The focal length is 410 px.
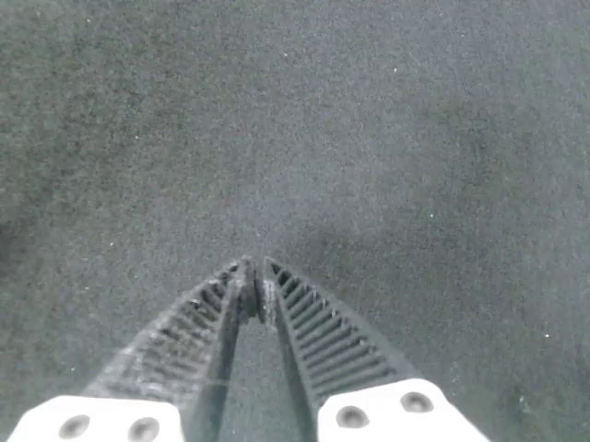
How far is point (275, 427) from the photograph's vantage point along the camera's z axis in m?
0.15

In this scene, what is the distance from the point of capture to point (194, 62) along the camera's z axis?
178mm

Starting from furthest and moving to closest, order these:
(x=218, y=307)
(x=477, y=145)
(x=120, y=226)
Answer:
(x=477, y=145) > (x=120, y=226) > (x=218, y=307)

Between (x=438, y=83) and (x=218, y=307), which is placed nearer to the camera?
(x=218, y=307)

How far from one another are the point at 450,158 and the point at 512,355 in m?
0.09

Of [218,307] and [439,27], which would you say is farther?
[439,27]

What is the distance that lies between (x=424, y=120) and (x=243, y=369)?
13.9 cm

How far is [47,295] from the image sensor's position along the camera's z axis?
0.14m

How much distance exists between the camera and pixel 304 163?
180 mm

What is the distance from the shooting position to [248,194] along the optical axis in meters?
0.17

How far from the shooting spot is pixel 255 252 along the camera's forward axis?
164 mm

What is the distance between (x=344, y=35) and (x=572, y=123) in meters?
0.13

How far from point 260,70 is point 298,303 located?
0.12m

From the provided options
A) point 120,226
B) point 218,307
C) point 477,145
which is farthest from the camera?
point 477,145

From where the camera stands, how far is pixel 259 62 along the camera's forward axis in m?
0.19

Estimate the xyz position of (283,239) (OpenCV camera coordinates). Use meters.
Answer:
(-0.009, 0.008, 0.169)

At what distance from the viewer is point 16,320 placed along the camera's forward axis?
0.14m

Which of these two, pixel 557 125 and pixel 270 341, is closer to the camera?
pixel 270 341

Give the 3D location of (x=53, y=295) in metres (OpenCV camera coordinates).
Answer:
(-0.087, 0.026, 0.144)

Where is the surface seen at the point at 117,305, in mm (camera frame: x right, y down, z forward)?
(-66, 29, 146)

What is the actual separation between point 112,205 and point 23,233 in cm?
3.0

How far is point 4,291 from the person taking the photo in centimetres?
13.9
